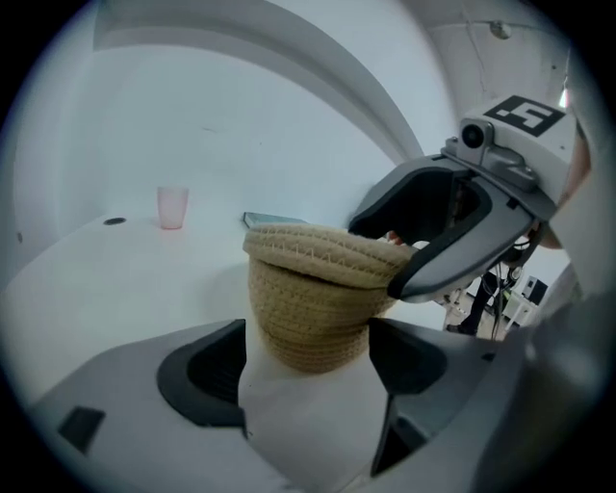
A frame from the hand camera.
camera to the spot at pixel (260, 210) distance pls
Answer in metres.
0.535 metres
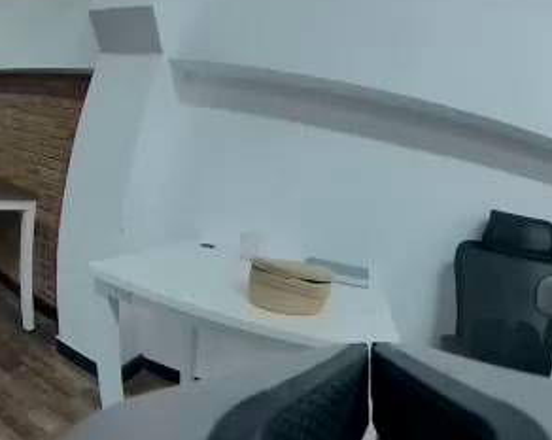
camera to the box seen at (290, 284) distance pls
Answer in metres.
0.673 metres
